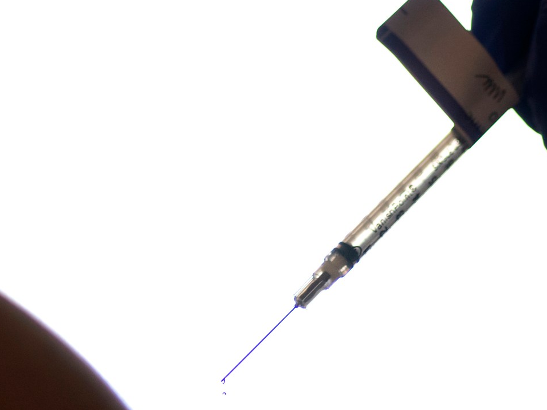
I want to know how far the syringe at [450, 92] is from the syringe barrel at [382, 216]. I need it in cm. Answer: Just about 4.0cm.
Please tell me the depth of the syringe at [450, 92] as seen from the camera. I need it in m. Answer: I'd say 0.212m.
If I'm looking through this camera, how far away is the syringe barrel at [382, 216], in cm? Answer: 23.4cm or so.
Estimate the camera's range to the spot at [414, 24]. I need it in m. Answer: Close to 0.212m.
